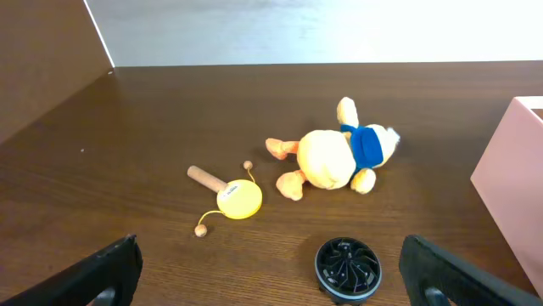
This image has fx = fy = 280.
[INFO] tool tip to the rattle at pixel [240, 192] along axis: 18.8 cm
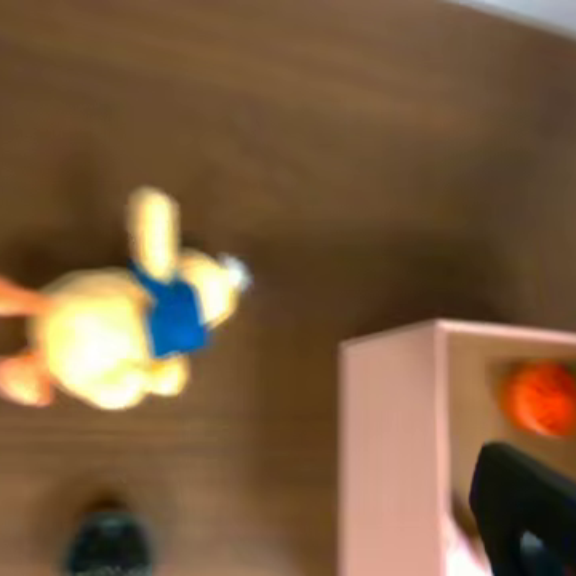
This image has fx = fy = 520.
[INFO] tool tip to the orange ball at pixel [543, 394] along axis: 23.4 cm
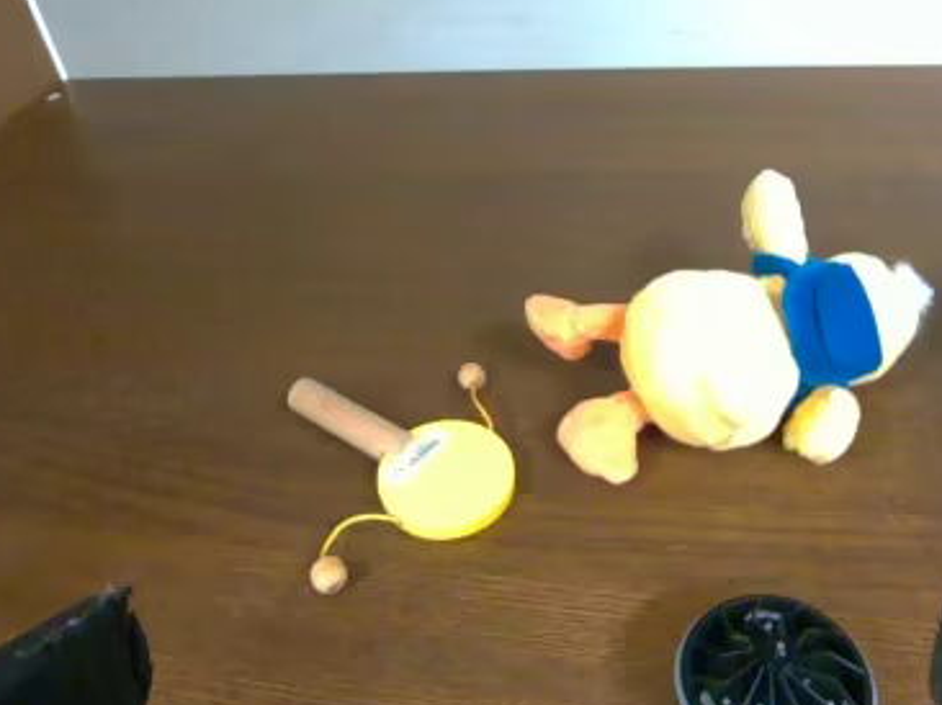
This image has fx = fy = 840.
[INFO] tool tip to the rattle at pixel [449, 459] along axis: 18.7 cm
